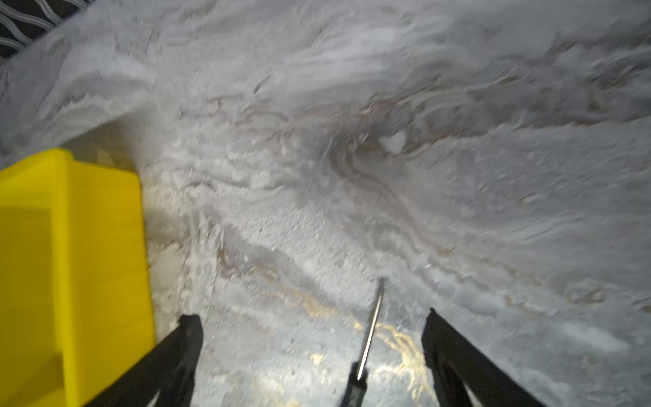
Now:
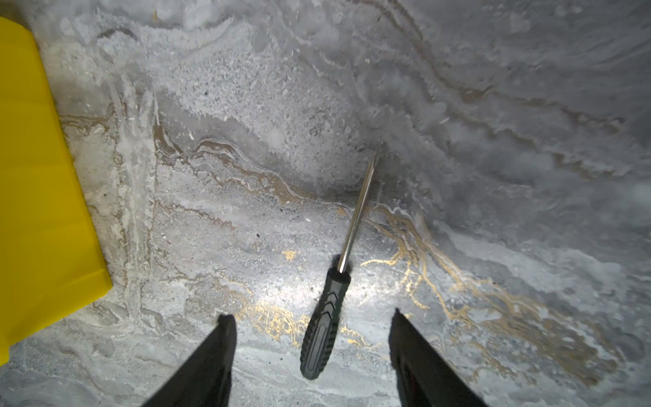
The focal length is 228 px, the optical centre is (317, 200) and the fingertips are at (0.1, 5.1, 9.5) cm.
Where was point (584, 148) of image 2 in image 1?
[523, 294]
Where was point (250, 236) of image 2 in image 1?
[285, 340]
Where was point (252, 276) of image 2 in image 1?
[285, 376]
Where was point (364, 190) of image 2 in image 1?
[375, 311]
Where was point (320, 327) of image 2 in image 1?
out of view
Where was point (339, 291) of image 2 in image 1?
[359, 396]
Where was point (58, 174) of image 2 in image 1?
[138, 280]
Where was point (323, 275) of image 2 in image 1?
[344, 379]
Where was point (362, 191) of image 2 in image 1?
[373, 312]
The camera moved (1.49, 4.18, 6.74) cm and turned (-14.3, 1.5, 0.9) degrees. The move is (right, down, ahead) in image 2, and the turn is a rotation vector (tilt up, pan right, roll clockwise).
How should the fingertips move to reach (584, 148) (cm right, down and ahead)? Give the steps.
Match in image 1: (523, 294)
Lens distortion: small
Without the rotation = (523, 294) rotated by (14.3, -1.5, -0.9) degrees = (501, 228)
Disparity in x = 501 - 584 = -83 px
Pixels from centre = 501 - 317 = 184 px
Depth = (focal length · move right - pixels from centre · move ahead) / disparity = (228 · 1.49 - 184 · 6.74) / (-83) = (339.72 - 1240.16) / (-83) = -900.44 / (-83) = 10.8 cm
Right of the camera ≈ 12.7 cm
Down from the camera ≈ -2.3 cm
Offset = (right, down, depth) - fingertips = (12.7, -2.3, 10.8) - (0.1, 5.1, 9.5) = (12.6, -7.4, 1.3) cm
Would closing now pinch that exact spot? no
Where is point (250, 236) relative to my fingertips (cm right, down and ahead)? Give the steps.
Match in image 1: (285, 340)
Lens distortion: small, but non-square pixels can throw off triangulation
Estimated depth ≈ 16.7 cm
Right of the camera ≈ -4.9 cm
Down from the camera ≈ 2.4 cm
Offset = (right, down, depth) - fingertips = (-4.9, 2.4, 16.7) - (0.1, 5.1, 9.5) = (-5.0, -2.7, 7.2) cm
Would closing now pinch that exact spot? no
